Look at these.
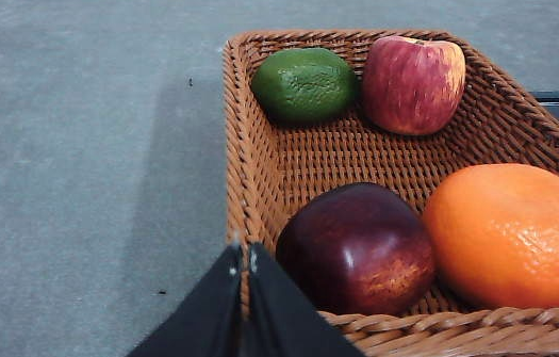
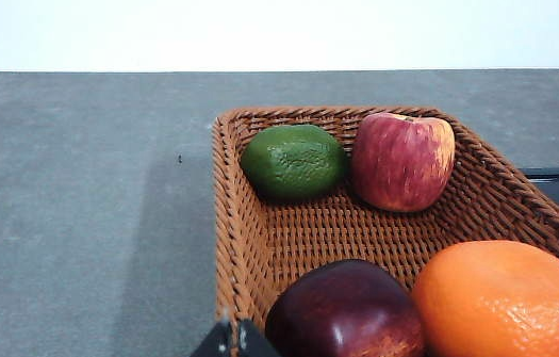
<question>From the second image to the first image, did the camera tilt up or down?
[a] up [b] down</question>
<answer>b</answer>
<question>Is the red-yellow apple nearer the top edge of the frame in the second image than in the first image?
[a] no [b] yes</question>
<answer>a</answer>
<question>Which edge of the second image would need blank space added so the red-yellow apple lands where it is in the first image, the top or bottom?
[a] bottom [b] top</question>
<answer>a</answer>
